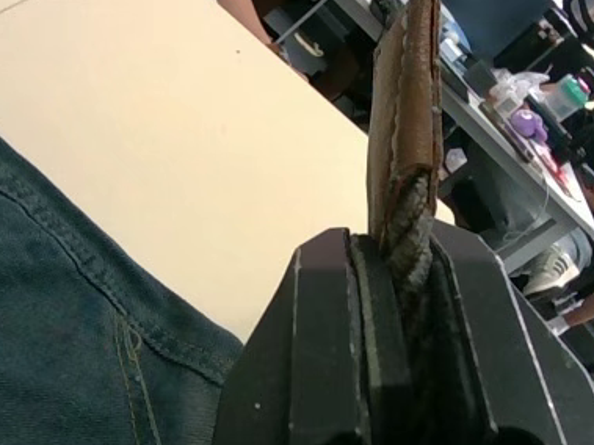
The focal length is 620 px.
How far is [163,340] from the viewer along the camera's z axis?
293 millimetres

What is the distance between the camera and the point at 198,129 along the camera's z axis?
443 millimetres

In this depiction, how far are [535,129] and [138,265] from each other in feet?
4.246

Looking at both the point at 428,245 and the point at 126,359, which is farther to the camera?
the point at 126,359

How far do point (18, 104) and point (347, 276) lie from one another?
317 millimetres

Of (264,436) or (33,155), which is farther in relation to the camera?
(33,155)

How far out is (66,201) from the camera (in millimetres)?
302

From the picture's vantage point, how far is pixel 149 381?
0.275 meters

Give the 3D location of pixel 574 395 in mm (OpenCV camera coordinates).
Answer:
(28, 17, 60)

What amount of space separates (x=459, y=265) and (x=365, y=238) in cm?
1.4

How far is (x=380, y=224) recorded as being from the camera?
7.7 centimetres

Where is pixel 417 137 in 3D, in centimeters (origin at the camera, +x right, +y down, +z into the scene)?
(1.5, -1.0, 7.4)

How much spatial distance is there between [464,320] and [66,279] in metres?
0.243

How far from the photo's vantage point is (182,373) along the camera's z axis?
11.40 inches

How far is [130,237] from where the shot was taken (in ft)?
1.101

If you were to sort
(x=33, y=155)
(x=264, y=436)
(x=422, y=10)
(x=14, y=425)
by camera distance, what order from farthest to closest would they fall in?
(x=33, y=155), (x=14, y=425), (x=422, y=10), (x=264, y=436)

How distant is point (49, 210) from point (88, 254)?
0.088 ft

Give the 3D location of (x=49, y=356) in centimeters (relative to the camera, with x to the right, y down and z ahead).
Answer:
(-9.7, 5.3, 25.2)

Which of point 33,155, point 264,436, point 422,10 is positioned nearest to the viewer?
point 264,436

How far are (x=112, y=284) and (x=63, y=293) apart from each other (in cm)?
2.5

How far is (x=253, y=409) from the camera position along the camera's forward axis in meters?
0.062

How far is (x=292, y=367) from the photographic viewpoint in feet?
0.203

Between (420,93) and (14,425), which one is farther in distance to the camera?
(14,425)
